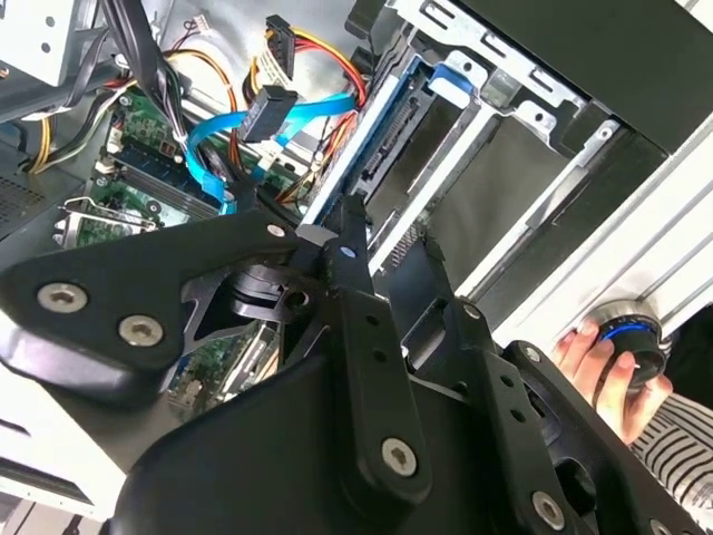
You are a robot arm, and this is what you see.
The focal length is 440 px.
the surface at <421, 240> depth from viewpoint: 15 cm.
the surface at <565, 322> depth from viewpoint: 43 cm.
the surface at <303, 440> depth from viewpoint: 7 cm.
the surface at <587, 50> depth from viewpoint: 15 cm.
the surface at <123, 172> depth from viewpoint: 33 cm.
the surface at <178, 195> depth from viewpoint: 34 cm.
